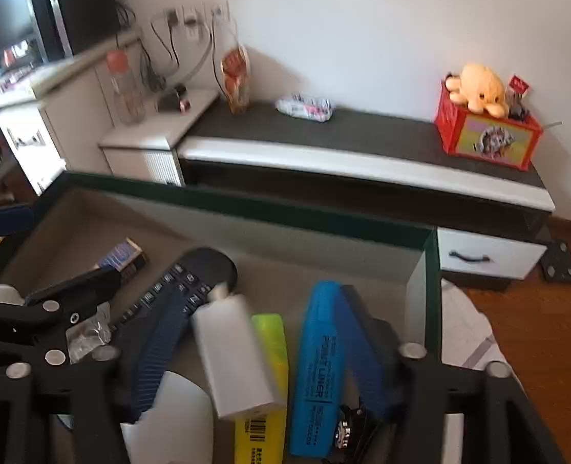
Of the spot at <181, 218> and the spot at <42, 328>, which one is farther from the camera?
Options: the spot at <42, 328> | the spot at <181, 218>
the spot at <181, 218>
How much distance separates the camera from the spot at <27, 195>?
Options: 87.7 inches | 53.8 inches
53.8 inches
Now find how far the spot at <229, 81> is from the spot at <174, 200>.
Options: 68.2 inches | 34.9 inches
34.9 inches
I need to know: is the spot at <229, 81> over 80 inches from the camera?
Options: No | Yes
No
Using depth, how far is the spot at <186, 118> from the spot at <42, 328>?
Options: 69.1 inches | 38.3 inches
38.3 inches
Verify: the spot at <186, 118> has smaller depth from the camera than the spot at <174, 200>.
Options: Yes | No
No
